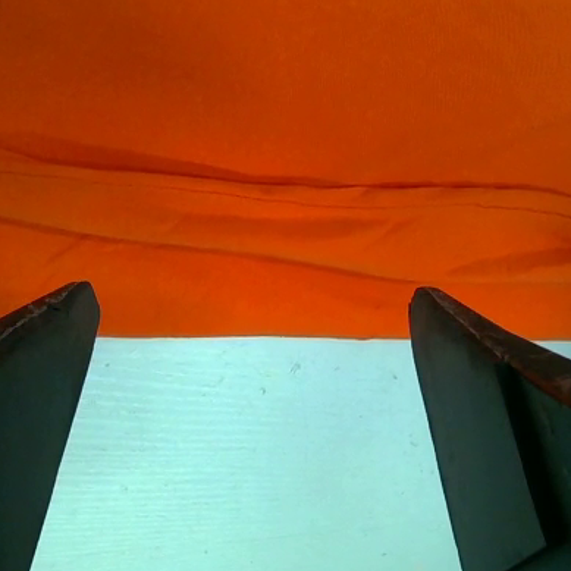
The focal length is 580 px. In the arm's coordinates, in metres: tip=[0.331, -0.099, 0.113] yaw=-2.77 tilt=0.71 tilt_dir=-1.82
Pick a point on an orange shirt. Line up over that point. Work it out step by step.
Orange shirt: at (270, 104)
Spot straight below the gripper: (158, 212)
Error right in the picture ≈ 0.050 m
Error up in the picture ≈ 0.038 m
Picture right, in the arm's axes = (cos(yaw), sin(yaw)) = (cos(-2.77), sin(-2.77)) = (-0.932, -0.363)
Picture up, in the arm's axes = (-sin(yaw), cos(yaw)) = (0.363, -0.932)
Move = error right * picture right + error up * picture up = 0.050 * (-0.932, -0.363) + 0.038 * (0.363, -0.932) = (-0.033, -0.054) m
Target = tip + move = (0.331, -0.099) + (-0.033, -0.054) = (0.298, -0.153) m
Length of the move = sqrt((-0.033)^2 + (-0.054)^2) = 0.063 m
Lined up already (within 0.02 m)? 0.063 >= 0.02, so no
